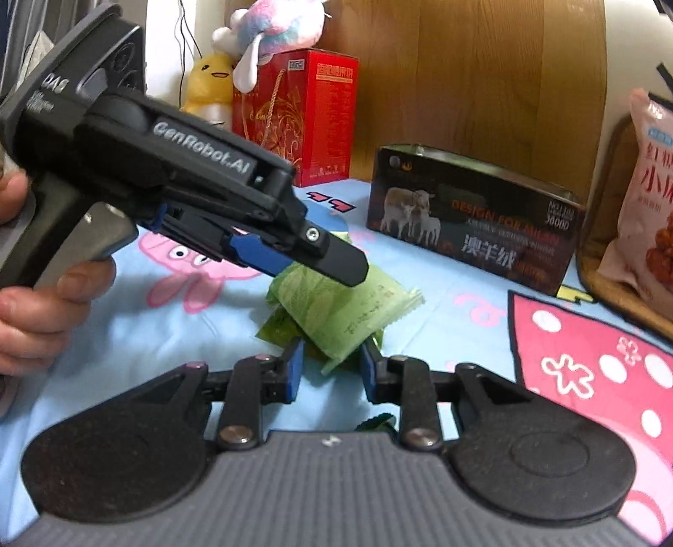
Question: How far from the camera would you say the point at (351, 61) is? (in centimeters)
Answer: 38.0 cm

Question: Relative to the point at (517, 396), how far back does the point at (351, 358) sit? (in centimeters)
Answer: 10.0 cm

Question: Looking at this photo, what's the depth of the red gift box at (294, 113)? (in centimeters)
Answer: 38.8 cm

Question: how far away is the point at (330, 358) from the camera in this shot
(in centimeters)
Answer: 15.1 cm

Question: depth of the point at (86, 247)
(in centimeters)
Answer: 10.2 cm

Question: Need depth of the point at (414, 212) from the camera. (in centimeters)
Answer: 27.9 cm

